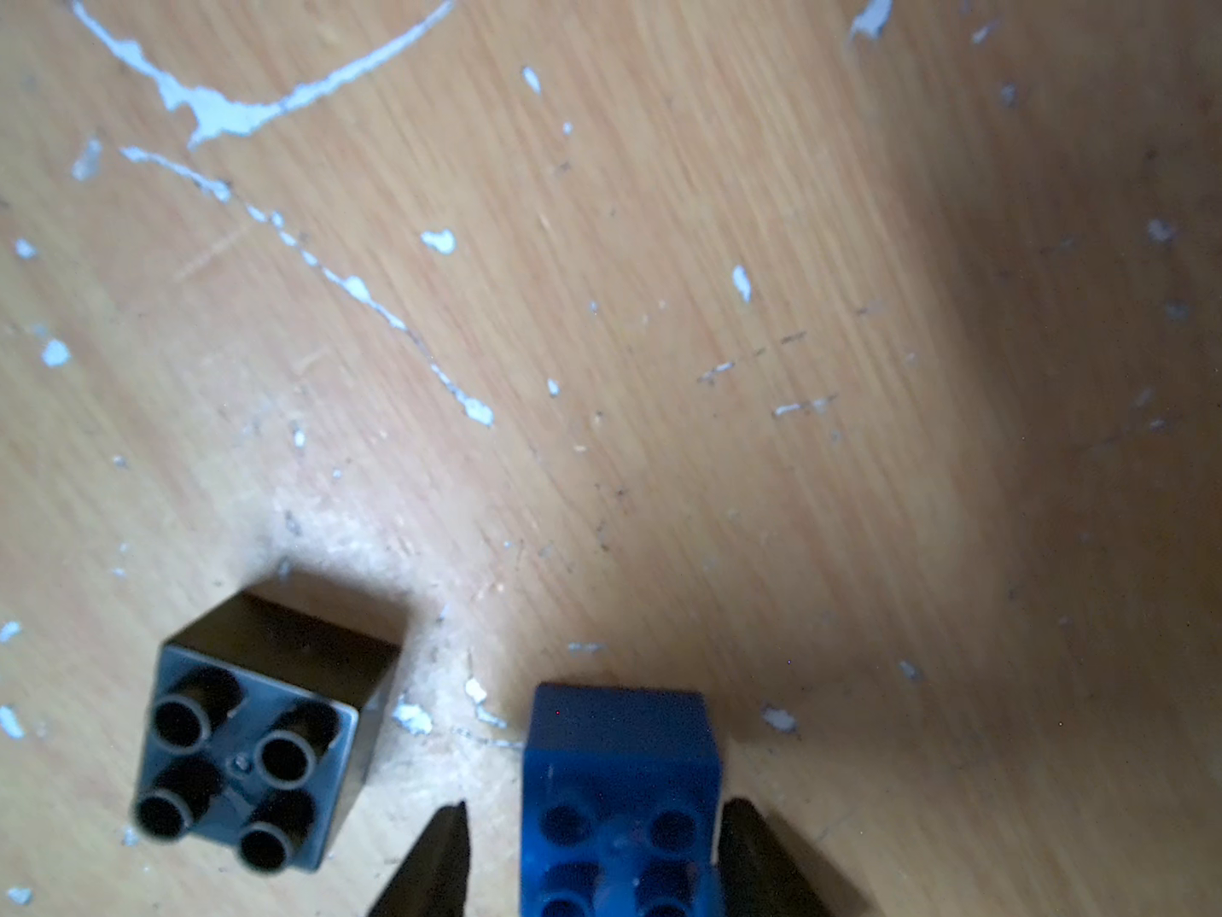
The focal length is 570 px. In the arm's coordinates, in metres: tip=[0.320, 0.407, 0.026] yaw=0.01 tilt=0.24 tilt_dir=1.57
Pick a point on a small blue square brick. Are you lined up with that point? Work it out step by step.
Small blue square brick: pixel (622, 762)
Spot straight below the gripper: (582, 835)
Gap right in the image ≈ 0.006 m
Gap up in the image ≈ 0.016 m
Image right, in the arm's axes = (cos(yaw), sin(yaw)) = (cos(0.01), sin(0.01)) = (1.000, 0.010)
Image up, in the arm's axes = (-sin(yaw), cos(yaw)) = (-0.010, 1.000)
Move = gap right × image right + gap up × image up = 0.006 × (1.000, 0.010) + 0.016 × (-0.010, 1.000) = (0.006, 0.016) m
Goal = tip + move = (0.320, 0.407) + (0.006, 0.016) = (0.326, 0.423) m
Length of the move = √(0.006² + 0.016²) = 0.017 m
Lined up (within 0.02 m)? 0.017 < 0.02, so yes
